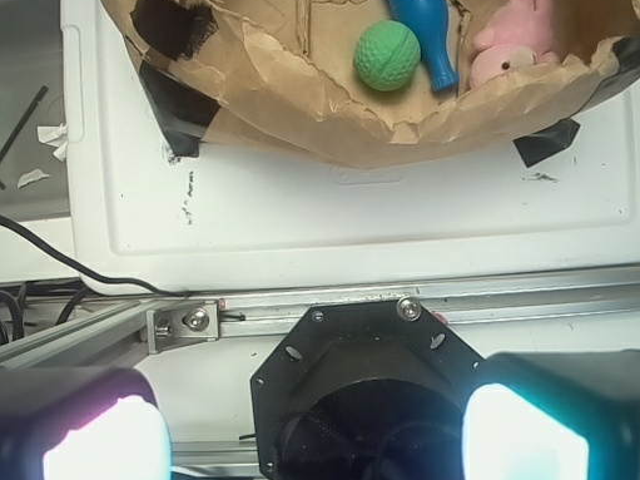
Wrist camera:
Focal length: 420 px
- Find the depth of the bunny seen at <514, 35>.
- The camera is 26.1cm from the bunny seen at <514, 35>.
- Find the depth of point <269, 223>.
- The camera is 28.5cm from point <269, 223>.
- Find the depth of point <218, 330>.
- The camera is 27.6cm from point <218, 330>.
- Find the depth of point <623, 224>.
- The camera is 28.7cm from point <623, 224>.
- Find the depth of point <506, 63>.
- The camera is 25.3cm from point <506, 63>.
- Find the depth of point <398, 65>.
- The camera is 26.0cm from point <398, 65>.
